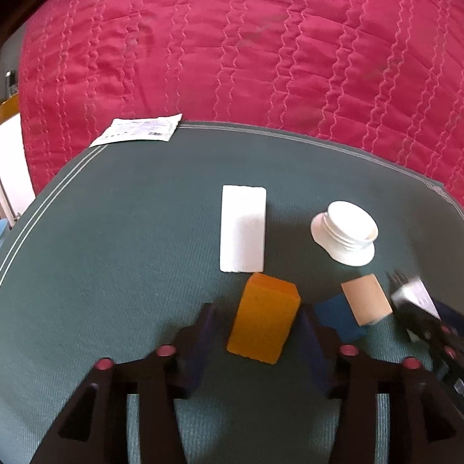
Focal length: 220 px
Q: Image-space vertical direction of the white rectangular block at pixel x=242, y=229 relative to the orange wooden block at pixel x=270, y=302: up or down? Return JSON.
A: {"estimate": "up"}
Q: If the fingers spread to 4cm, is the white rectangular block at pixel x=242, y=229 too wide for them? Return JSON.
A: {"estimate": false}
